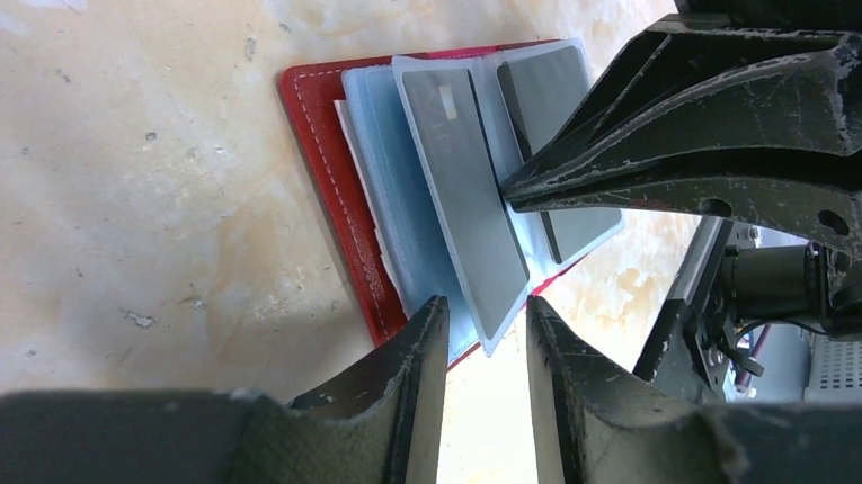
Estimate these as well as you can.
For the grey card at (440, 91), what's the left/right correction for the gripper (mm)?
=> 15 left
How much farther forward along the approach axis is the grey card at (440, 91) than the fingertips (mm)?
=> 58
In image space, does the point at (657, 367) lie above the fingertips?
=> no
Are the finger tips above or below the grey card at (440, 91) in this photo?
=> below
